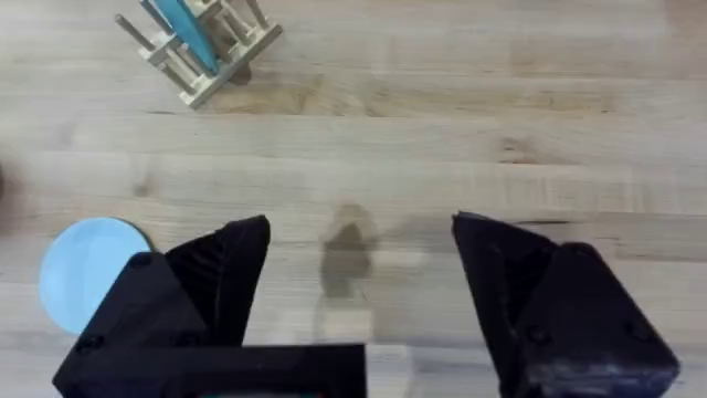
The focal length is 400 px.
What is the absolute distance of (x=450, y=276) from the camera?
0.392 m

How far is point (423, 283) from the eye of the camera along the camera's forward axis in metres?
0.392

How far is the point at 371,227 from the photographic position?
1.318 feet

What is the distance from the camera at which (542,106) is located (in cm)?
41.3

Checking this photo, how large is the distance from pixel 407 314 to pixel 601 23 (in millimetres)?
362

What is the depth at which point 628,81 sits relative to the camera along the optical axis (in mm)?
413

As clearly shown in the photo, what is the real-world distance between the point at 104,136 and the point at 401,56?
0.325 m

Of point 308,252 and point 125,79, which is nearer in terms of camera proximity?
point 308,252

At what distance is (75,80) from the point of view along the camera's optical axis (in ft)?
1.433

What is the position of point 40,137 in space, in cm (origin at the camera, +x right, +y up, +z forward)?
(-33.8, 5.9, 42.9)

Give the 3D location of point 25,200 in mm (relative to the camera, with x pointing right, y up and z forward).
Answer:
(-346, -8, 419)

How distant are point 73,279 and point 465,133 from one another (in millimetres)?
419

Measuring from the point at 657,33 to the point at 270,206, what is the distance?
439 mm

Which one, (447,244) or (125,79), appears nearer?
(447,244)

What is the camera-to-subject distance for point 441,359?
38.1 cm

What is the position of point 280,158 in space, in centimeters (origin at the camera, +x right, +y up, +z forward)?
(-8.1, 3.6, 41.6)

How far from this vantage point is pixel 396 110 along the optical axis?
16.47 inches

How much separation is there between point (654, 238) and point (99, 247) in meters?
0.545

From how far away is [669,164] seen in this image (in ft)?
1.311

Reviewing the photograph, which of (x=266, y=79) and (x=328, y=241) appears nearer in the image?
(x=328, y=241)

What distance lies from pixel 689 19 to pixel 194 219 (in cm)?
55.1
